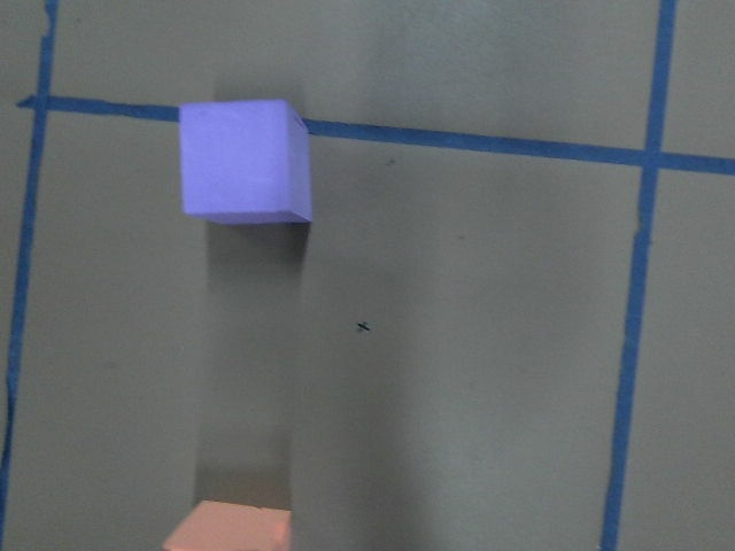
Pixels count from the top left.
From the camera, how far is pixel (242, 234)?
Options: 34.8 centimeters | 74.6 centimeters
34.8 centimeters
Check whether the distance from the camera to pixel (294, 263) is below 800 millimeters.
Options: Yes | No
Yes
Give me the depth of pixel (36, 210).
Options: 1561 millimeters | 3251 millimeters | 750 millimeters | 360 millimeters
360 millimeters
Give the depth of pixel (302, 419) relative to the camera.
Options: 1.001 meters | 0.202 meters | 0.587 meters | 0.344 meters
0.344 meters
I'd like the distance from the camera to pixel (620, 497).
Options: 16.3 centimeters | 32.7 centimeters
32.7 centimeters
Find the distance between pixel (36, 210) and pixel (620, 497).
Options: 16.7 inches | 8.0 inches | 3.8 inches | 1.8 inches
16.7 inches
